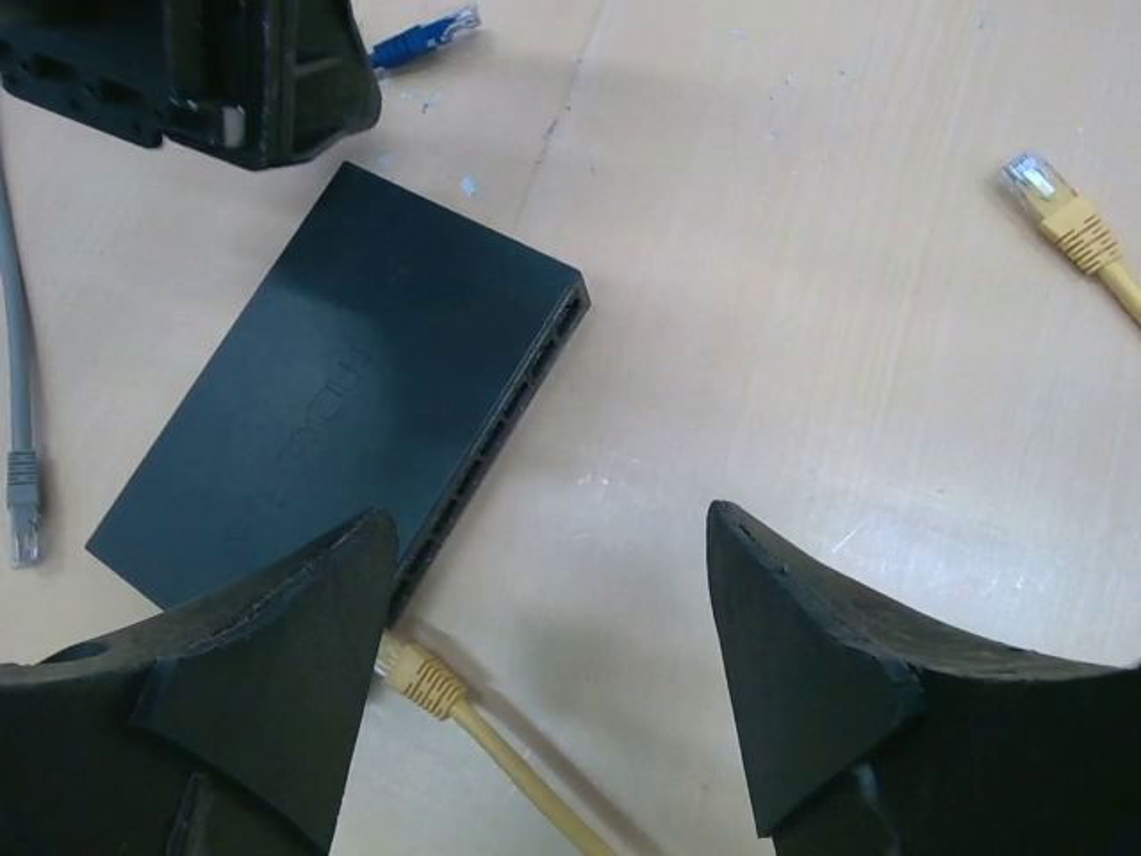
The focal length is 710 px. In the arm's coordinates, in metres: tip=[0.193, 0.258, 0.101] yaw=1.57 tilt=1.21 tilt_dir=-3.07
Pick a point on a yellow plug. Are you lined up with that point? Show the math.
Yellow plug: pixel (1067, 218)
Where the gripper would land if lowered straight down: (611, 571)
Gap right in the image ≈ 0.146 m
Gap up in the image ≈ 0.098 m
Image right, in the arm's axes = (cos(yaw), sin(yaw)) = (cos(1.57), sin(1.57)) = (0.001, 1.000)
Image up, in the arm's axes = (-sin(yaw), cos(yaw)) = (-1.000, 0.001)
Move = gap right * image right + gap up * image up = 0.146 * (0.001, 1.000) + 0.098 * (-1.000, 0.001) = (-0.098, 0.146) m
Target = tip + move = (0.193, 0.258) + (-0.098, 0.146) = (0.095, 0.404) m
Length of the move = sqrt((-0.098)^2 + 0.146^2) = 0.176 m
Lined up (within 0.02 m)? 0.176 >= 0.02, so no
